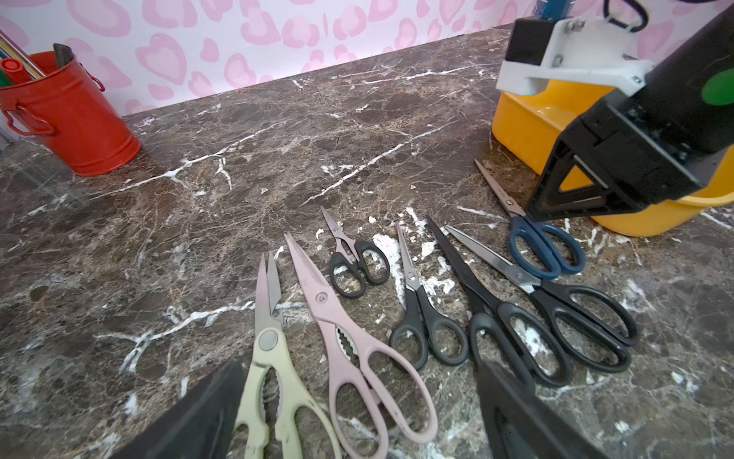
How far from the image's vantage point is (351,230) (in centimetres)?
28.7

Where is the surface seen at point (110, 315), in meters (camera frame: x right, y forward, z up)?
(-0.233, 0.240, -0.077)

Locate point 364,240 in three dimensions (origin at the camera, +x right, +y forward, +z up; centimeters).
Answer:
(0.6, 27.8, -1.3)

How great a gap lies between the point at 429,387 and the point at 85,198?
45.8 centimetres

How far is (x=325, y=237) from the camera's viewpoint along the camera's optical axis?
0.283 metres

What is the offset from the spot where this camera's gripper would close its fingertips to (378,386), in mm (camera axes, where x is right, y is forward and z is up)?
(14, 93, -58)

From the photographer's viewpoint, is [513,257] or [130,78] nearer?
[513,257]

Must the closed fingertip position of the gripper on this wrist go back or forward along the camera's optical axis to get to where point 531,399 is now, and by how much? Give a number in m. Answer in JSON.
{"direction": "back", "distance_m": 0.022}

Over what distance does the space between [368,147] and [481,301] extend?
24.3cm

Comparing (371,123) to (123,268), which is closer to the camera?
(123,268)

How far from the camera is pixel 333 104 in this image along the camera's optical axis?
1.458 feet

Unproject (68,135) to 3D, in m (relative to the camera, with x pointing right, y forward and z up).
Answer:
(-0.361, 0.318, 0.109)

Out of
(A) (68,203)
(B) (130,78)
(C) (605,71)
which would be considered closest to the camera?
(C) (605,71)

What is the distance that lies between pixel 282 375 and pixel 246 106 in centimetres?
42.5

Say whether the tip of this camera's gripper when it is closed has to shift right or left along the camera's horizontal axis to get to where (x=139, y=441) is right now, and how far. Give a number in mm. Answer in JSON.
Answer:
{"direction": "left", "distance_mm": 50}

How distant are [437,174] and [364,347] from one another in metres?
0.224

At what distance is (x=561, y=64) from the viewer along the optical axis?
0.605 feet

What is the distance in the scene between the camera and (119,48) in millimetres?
423

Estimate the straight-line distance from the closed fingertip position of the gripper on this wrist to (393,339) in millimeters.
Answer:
124

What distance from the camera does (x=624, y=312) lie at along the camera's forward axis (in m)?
0.217

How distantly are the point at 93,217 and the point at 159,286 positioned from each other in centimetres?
15.4

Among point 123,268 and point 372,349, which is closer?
point 372,349

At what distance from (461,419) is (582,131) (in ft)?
0.658

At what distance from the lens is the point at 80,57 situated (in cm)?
41.2

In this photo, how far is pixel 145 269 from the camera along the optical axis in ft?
0.880

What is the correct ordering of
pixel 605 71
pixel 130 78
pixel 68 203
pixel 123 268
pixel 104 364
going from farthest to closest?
pixel 130 78 → pixel 68 203 → pixel 123 268 → pixel 104 364 → pixel 605 71

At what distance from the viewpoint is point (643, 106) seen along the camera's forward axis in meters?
0.149
